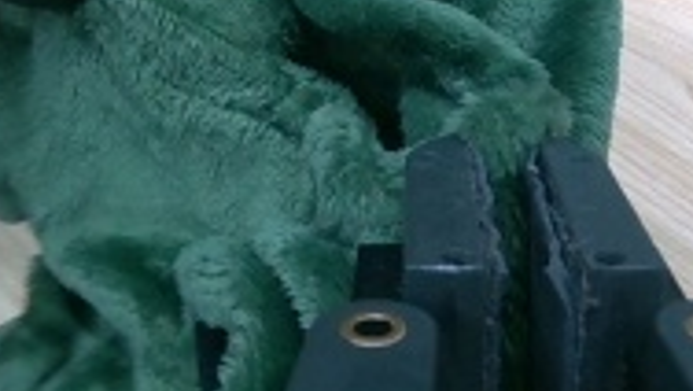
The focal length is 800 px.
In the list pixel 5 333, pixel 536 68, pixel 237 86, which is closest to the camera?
pixel 536 68

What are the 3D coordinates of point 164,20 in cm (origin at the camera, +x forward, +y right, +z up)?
(14.6, -3.2, 3.1)

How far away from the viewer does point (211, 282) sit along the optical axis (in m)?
0.113

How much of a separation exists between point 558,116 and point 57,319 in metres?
0.135

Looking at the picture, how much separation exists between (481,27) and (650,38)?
154 mm

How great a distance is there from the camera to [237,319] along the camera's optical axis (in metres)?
0.107

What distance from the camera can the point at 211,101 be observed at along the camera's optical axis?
14.0 centimetres

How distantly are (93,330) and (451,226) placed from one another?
0.129 metres

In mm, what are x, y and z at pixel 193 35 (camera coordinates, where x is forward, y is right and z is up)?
(144, -27, 29)

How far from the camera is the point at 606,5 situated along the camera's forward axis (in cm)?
11.7

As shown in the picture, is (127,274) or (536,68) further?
(127,274)

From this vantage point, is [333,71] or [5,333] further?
[5,333]

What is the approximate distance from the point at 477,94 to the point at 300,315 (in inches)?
1.44

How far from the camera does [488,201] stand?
0.292 ft

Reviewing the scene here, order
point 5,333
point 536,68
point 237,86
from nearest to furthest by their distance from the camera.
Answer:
point 536,68, point 237,86, point 5,333

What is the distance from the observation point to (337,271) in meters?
0.103

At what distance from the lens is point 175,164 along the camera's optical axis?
14.8cm

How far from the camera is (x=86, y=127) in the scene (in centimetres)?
16.2

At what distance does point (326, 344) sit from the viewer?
0.067 meters

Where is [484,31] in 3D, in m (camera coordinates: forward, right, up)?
(0.110, 0.019, 0.023)

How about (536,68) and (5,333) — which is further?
(5,333)
